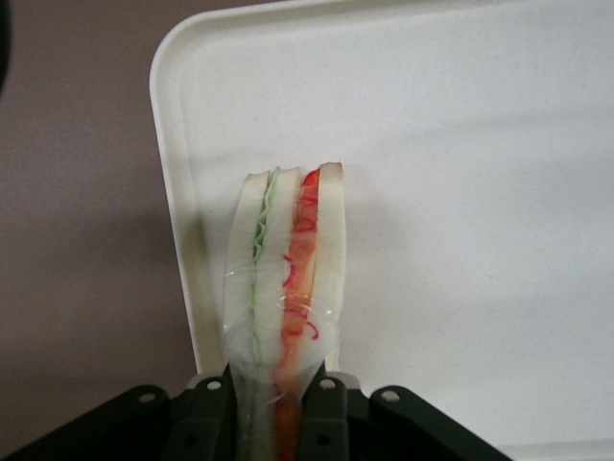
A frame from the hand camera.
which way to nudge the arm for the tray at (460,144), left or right right
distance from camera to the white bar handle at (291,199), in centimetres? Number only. Not in view
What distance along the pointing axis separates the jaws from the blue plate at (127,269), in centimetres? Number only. Can't see any blue plate
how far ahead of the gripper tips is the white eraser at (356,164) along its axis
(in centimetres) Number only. Not in frame
